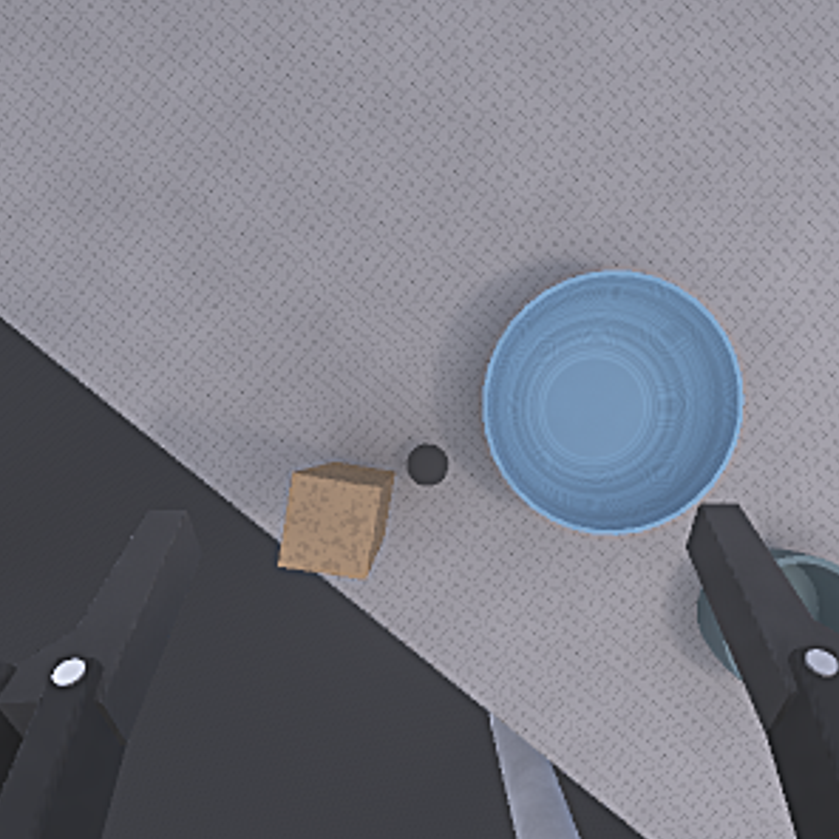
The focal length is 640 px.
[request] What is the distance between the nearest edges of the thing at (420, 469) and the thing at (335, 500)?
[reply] ~0.9 centimeters.
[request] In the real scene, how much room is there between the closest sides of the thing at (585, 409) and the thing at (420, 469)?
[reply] ~3.8 centimeters.
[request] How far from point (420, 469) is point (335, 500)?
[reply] ~13.4 centimeters.
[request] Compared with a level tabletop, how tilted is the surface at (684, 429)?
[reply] ~46°.
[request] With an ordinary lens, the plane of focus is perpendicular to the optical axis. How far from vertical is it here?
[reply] ~88°.
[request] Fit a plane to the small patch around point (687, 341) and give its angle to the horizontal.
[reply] ~56°.
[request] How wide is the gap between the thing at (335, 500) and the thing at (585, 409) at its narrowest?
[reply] ~6.4 centimeters.
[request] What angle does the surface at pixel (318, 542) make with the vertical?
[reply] ~90°.
